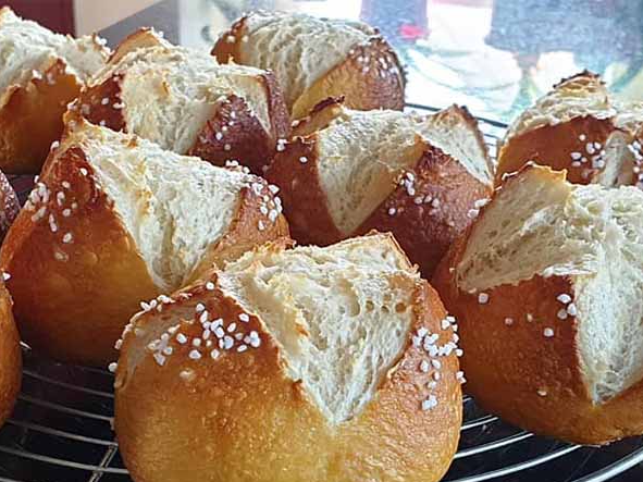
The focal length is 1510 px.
Please report the distance between the lens and the bread roll @ (291,387).
385 mm
